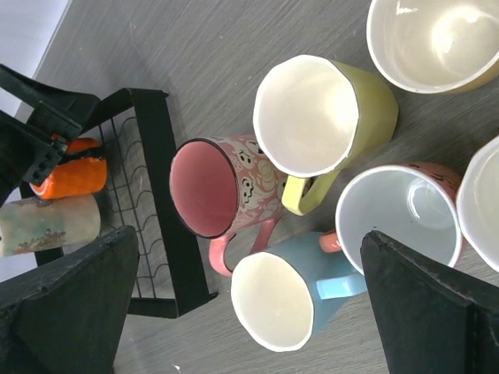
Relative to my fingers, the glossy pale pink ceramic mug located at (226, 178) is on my left.
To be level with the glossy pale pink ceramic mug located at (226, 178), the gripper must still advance 5 inches.
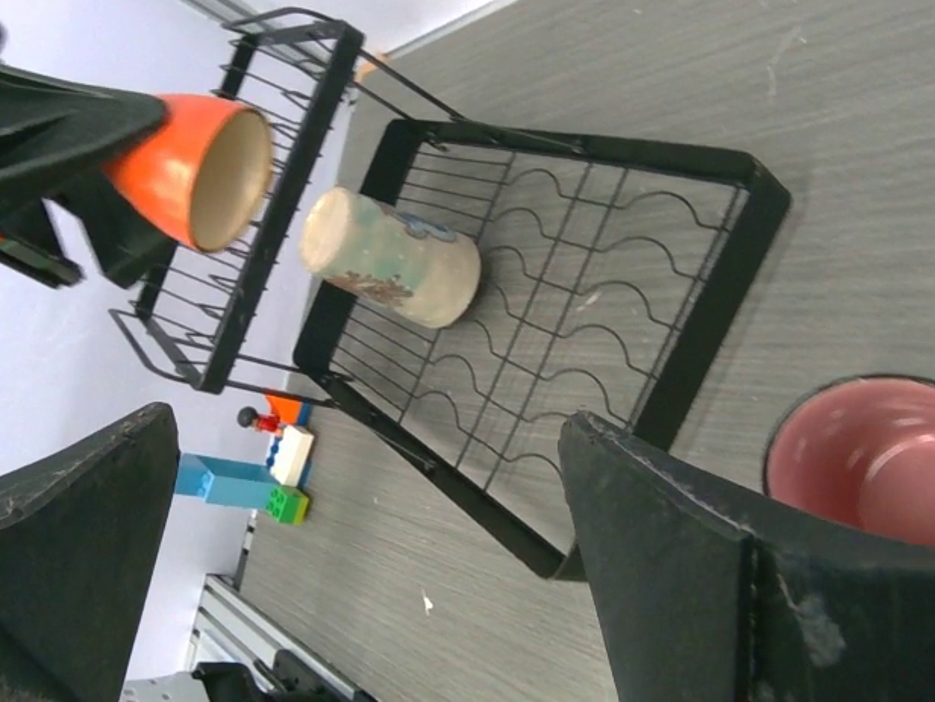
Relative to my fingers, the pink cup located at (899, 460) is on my right.
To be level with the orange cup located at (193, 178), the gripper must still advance 5 inches.
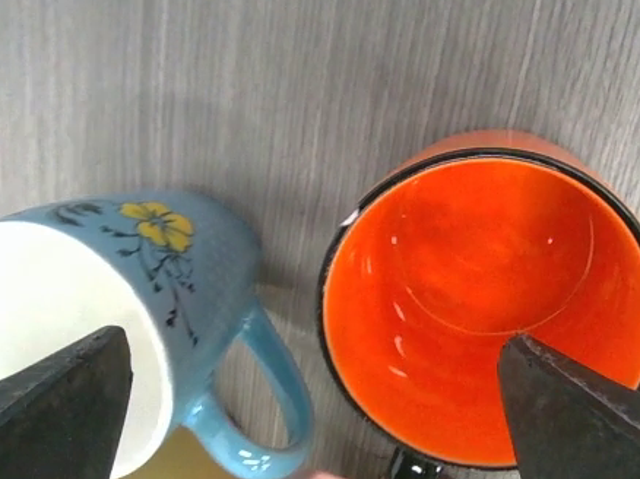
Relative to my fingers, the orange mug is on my right.
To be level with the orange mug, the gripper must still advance 3 inches.
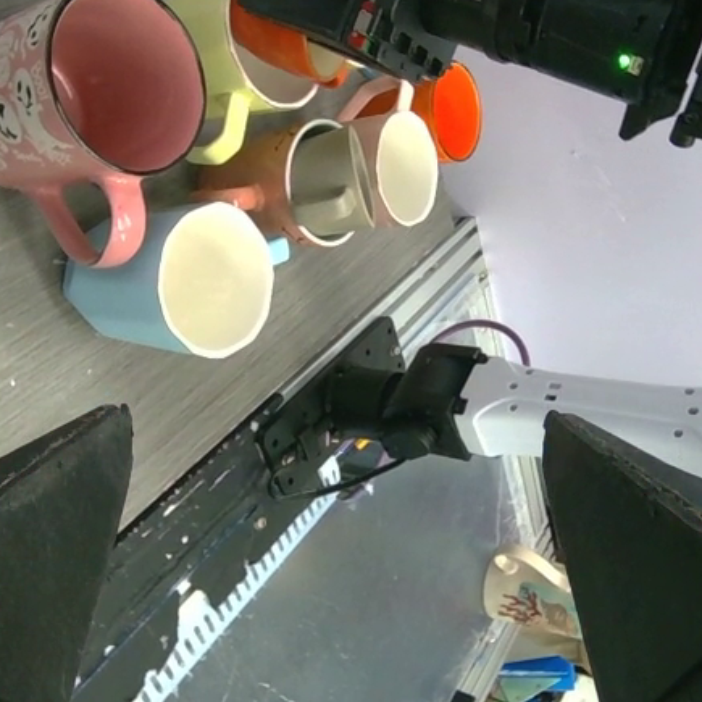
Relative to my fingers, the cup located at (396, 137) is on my right.
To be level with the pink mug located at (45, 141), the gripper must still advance 7 inches.
